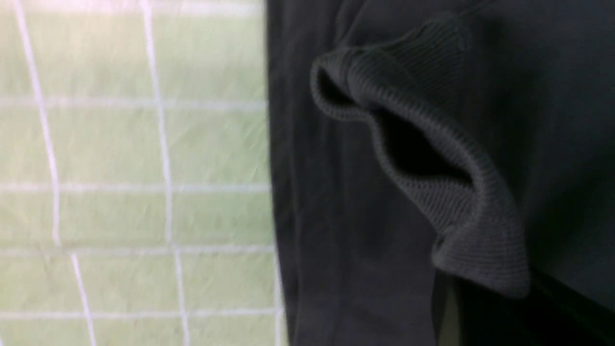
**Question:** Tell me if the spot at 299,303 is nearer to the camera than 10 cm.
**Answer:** No.

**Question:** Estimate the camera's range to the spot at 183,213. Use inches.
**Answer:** 7.9 in.

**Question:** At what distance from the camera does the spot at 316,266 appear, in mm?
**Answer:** 213 mm.

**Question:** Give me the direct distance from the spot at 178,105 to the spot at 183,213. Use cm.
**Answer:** 5.1 cm.

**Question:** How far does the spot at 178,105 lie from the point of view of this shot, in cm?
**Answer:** 18.3 cm.

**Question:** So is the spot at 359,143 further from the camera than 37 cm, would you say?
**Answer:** No.

